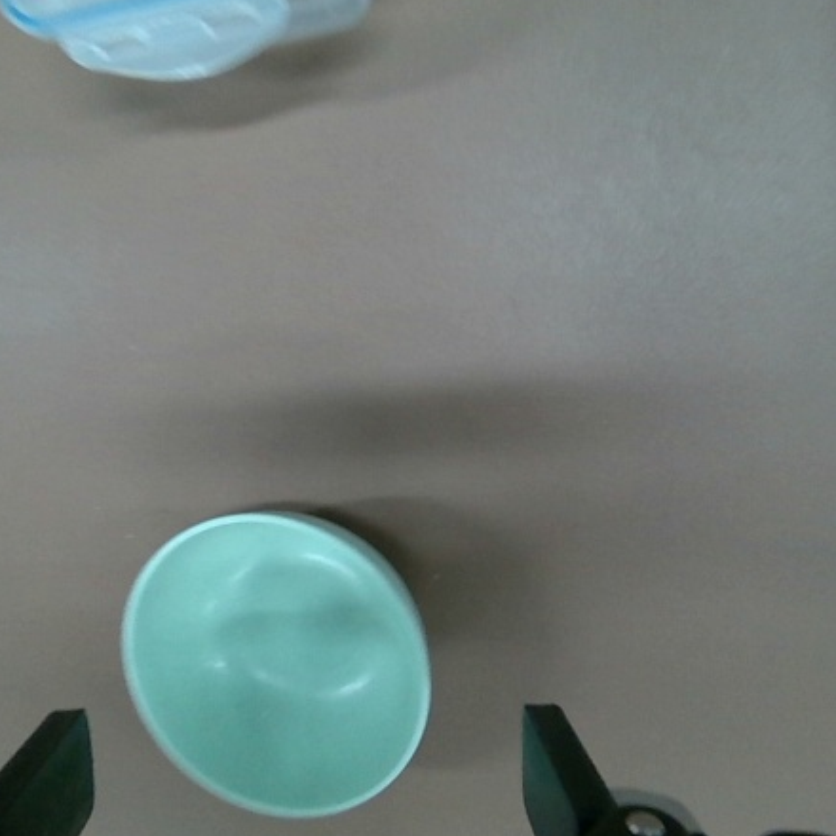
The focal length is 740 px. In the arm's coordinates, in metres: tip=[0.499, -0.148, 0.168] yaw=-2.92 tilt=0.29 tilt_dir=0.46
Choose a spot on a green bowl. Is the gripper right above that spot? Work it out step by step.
Green bowl: pixel (278, 669)
Going straight down, the gripper lands at: (435, 516)
Gap right in the image ≈ -0.075 m
Gap up in the image ≈ -0.078 m
Image right, in the arm's axes = (cos(yaw), sin(yaw)) = (cos(-2.92), sin(-2.92)) = (-0.976, -0.220)
Image up, in the arm's axes = (-sin(yaw), cos(yaw)) = (0.220, -0.976)
Move = gap right × image right + gap up × image up = -0.075 × (-0.976, -0.220) + (-0.078) × (0.220, -0.976) = (0.056, 0.093) m
New position = tip + move = (0.499, -0.148) + (0.056, 0.093) = (0.555, -0.055) m
Length of the move = √(0.056² + 0.093²) = 0.109 m
Lined up (within 0.02 m)? 0.109 ≥ 0.02, so no
